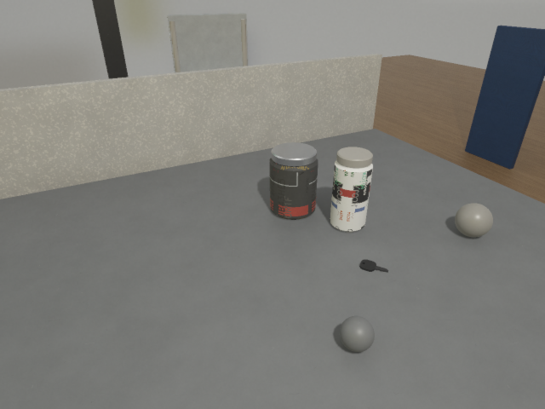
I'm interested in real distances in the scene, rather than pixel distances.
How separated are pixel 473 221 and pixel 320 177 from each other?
33.0 centimetres

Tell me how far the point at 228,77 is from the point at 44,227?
499mm

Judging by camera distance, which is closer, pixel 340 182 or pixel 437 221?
pixel 340 182

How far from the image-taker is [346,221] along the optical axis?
64.2cm

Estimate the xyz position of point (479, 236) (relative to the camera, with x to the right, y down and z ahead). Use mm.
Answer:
(343, 53, 630)

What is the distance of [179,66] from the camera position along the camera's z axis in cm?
210.4

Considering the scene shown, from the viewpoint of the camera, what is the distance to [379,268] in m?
0.57

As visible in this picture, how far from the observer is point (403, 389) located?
1.320ft

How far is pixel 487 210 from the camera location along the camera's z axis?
2.029 feet

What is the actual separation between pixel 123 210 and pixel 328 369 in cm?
48.9

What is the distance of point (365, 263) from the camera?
57.9cm

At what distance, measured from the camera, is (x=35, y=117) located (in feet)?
2.47

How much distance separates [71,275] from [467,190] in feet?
2.45

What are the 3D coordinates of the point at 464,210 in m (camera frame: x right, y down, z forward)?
(0.315, 0.010, 0.626)

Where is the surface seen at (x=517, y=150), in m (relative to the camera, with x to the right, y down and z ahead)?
(1.450, -0.320, 2.259)

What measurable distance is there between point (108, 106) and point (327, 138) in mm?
561

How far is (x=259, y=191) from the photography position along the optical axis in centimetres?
79.1

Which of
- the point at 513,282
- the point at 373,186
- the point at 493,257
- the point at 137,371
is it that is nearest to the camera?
the point at 137,371

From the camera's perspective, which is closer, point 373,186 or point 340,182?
point 340,182

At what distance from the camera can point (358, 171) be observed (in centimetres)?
59.6

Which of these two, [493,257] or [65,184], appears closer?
[493,257]

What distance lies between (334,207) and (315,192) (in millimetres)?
56

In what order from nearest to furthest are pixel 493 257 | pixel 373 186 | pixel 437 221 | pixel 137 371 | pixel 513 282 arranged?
pixel 137 371 < pixel 513 282 < pixel 493 257 < pixel 437 221 < pixel 373 186
